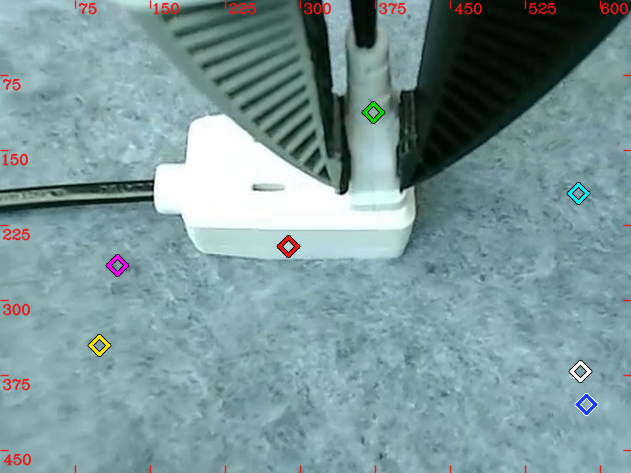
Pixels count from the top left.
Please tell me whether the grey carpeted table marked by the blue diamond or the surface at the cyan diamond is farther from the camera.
the surface at the cyan diamond
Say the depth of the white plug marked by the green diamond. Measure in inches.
4.9 in
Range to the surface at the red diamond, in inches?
5.1 in
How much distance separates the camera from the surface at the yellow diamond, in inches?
4.8 in
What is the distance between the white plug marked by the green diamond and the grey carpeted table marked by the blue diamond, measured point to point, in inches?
2.8 in
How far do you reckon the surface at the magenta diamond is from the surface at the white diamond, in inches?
3.9 in
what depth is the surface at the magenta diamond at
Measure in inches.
5.2 in
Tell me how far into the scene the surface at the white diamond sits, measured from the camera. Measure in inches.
4.8 in
